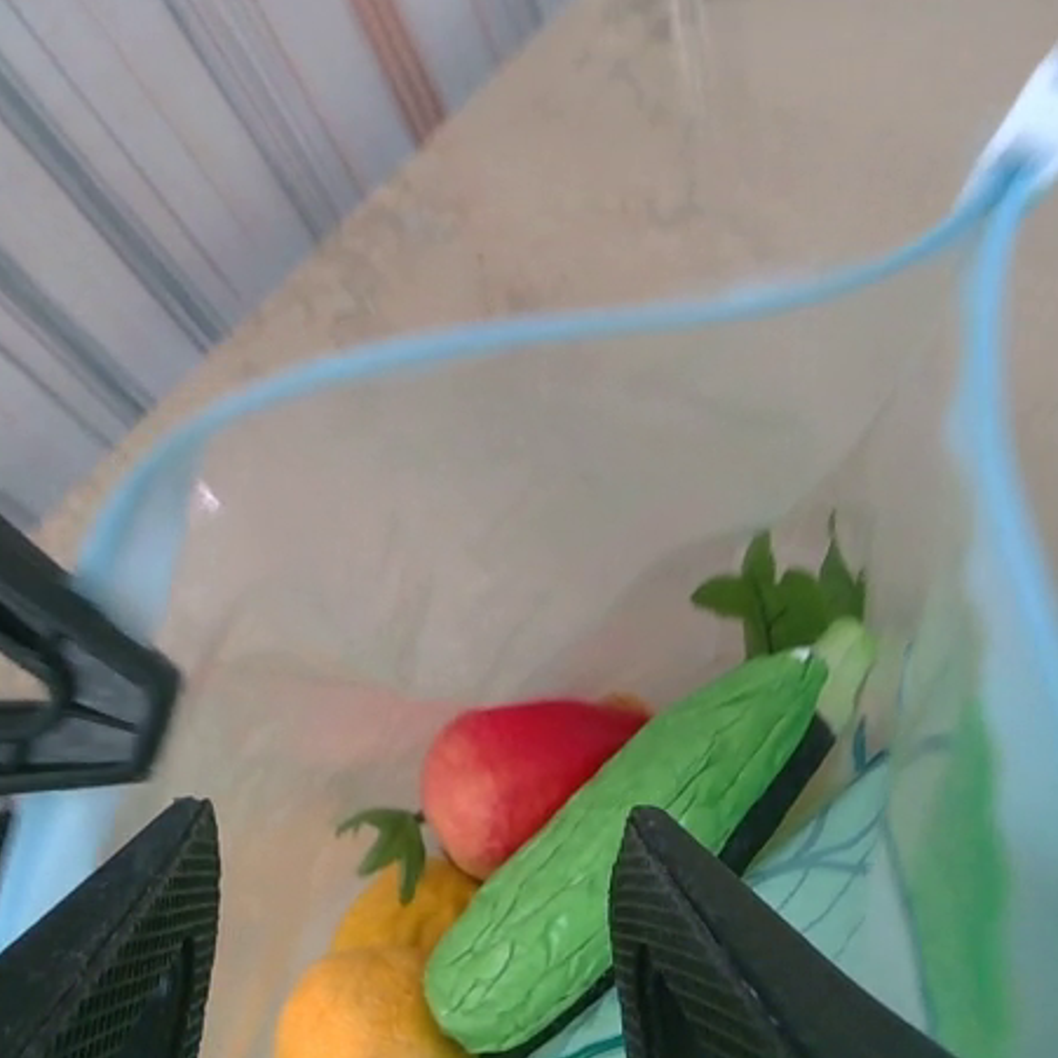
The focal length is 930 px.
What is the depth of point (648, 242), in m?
0.49
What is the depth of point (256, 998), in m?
0.36
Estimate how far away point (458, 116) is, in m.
0.61
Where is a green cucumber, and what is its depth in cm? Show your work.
Pixel: (526, 951)
Opposite edges: (444, 1031), (816, 659)
Span in the image = √((816 − 444)² + (1031 − 659)²) = 526 px
Real span ≈ 14.2 cm
Distance = focal length × real span ÷ span in the image = 930 × 14.2 ÷ 526 = 25.1 cm
